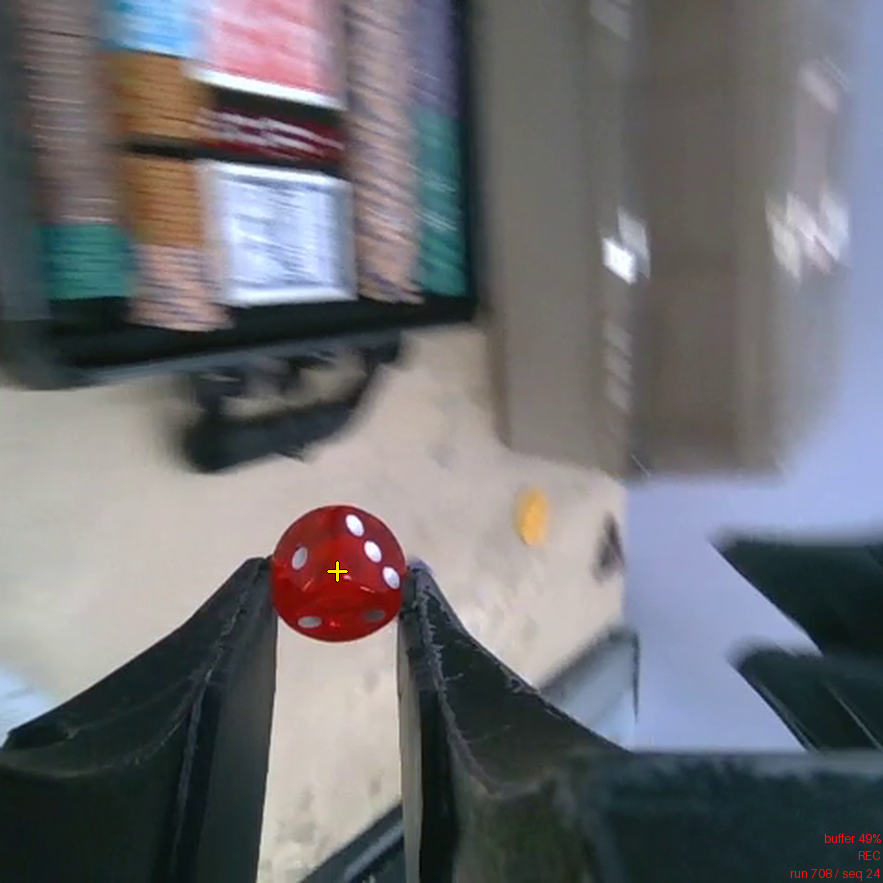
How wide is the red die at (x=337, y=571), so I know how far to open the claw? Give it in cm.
2 cm
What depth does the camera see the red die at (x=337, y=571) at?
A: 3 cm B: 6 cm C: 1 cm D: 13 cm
D
